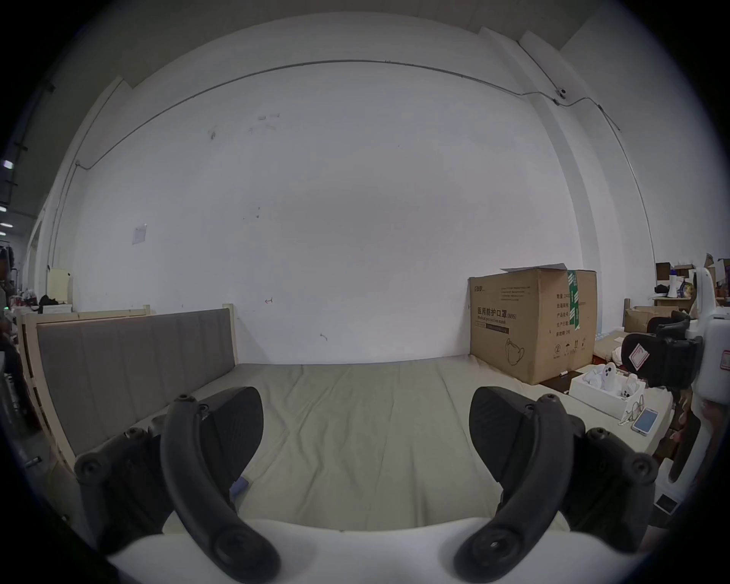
what's the real distance the point at column 542, row 222 to the point at column 471, row 289
Give it in m. A rough figure will do. -> 1.0 meters.
From the camera, how far is the point at column 451, row 115, in m? A rough figure will do. -> 1.3 meters.
Distance of the point at column 523, row 174 from the lens, in m? A rough figure will do. -> 1.3 meters.
Please report the distance between the lens and the point at column 542, row 222. Give it in m. A rough figure will do. -> 1.3 meters.
